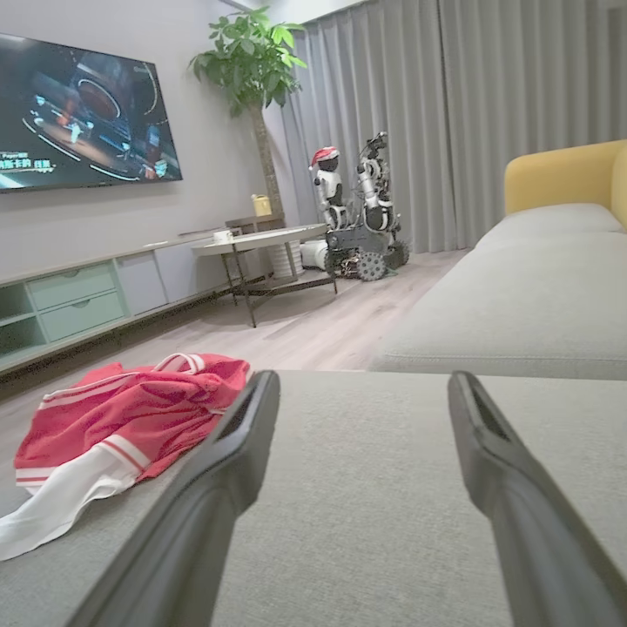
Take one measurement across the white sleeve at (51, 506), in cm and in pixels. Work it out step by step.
True size ≈ 4.1 cm
Edge pixels: (39, 489), (67, 529)
Size in pixels = √((67 - 39)² + (529 - 489)²) = 49 px
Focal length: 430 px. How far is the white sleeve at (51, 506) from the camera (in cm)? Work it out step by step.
Depth = focal length · true size / size in pixels = 430 · 4.1 / 49 = 36.0 cm
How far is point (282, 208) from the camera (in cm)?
375.2
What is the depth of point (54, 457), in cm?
40.5
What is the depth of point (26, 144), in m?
2.024
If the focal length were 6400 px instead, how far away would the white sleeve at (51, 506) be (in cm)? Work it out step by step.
Depth = focal length · true size / size in pixels = 6400 · 4.1 / 49 = 535.5 cm
